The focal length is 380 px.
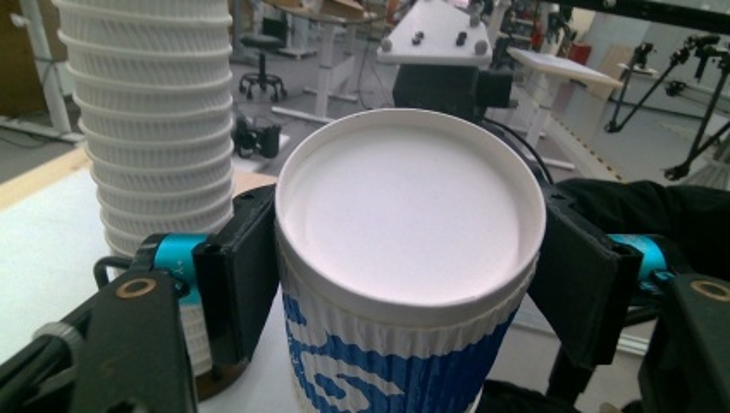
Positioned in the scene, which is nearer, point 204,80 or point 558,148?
point 204,80

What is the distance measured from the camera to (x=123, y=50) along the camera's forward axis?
0.17 meters

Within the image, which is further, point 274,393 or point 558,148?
point 558,148

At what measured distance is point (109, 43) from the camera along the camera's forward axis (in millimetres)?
165

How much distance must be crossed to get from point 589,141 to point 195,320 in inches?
141.55

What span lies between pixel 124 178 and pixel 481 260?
194 millimetres

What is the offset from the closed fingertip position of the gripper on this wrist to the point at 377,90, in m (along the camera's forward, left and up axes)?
(3.271, -0.104, 1.059)

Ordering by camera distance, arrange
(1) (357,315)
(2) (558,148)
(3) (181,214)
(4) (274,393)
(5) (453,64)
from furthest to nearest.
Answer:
(2) (558,148) > (4) (274,393) > (3) (181,214) > (5) (453,64) > (1) (357,315)

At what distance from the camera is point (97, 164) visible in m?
0.20

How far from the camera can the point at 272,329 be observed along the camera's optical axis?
1.150 ft

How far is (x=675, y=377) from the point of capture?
0.07 m

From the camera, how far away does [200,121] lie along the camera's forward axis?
0.20 metres

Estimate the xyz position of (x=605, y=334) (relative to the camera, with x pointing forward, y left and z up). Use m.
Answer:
(0.071, -0.046, -0.025)

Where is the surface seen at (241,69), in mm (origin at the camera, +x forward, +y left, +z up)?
(3553, 1177, 1305)

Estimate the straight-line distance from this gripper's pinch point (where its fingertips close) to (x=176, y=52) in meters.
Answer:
0.14

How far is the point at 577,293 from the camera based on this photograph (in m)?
0.08

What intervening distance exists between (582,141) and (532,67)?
1.20 metres

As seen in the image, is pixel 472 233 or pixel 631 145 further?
pixel 631 145

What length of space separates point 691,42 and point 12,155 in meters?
2.95

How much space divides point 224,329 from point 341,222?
0.03 m

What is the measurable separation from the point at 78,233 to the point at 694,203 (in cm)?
65.1

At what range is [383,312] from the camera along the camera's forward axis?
71mm

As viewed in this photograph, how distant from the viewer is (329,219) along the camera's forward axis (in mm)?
86

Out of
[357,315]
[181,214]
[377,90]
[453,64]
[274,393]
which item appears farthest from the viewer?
[377,90]

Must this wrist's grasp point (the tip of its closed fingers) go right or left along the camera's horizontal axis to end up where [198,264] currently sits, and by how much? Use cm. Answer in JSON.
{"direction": "left", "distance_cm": 4.1}

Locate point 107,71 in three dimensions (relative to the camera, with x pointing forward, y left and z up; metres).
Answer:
(0.171, 0.119, 0.062)

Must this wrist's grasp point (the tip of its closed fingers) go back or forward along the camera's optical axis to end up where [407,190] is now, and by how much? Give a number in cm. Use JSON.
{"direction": "back", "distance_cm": 2.3}
